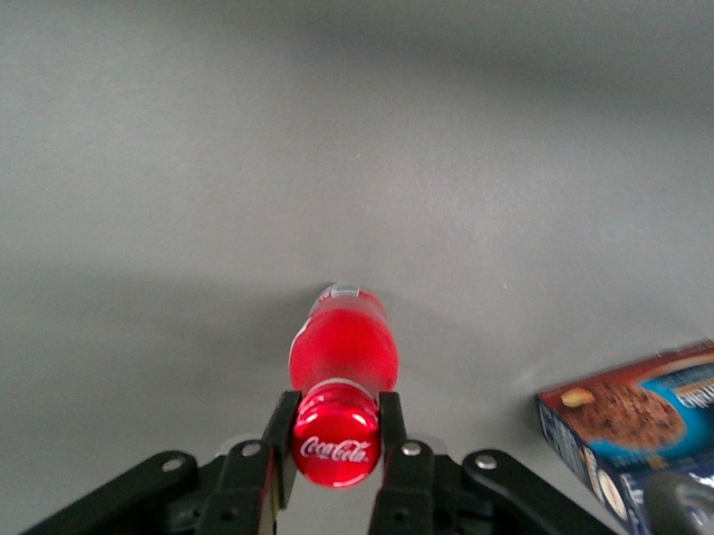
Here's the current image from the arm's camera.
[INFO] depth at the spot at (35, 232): 32.1 cm
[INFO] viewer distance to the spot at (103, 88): 31.1 cm
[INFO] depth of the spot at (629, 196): 33.7 cm
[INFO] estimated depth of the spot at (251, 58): 31.3 cm
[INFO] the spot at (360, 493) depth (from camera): 35.7 cm
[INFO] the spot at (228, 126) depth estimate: 31.8 cm
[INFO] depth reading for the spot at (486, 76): 32.2 cm
